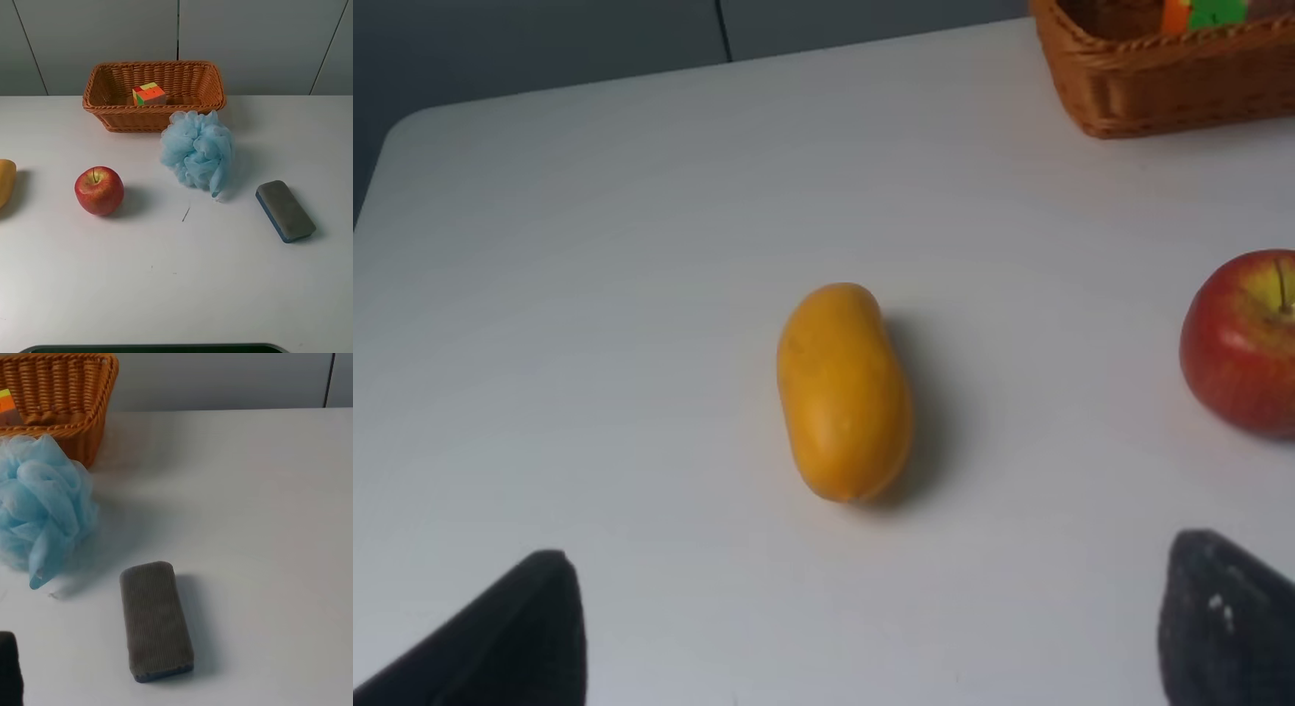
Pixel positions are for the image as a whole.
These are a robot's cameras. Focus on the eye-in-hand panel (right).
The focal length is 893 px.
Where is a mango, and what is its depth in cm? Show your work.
Location: (843, 392)
Opposite edges: (783, 406), (907, 381)
Apparent size = sqrt((907 - 783)^2 + (406 - 381)^2) = 126 px
Real size ≈ 5.9 cm
Depth = focal length * real size / apparent size = 893 * 5.9 / 126 = 41.8 cm
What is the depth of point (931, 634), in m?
0.380
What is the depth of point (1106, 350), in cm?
46.8
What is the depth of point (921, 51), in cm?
65.2
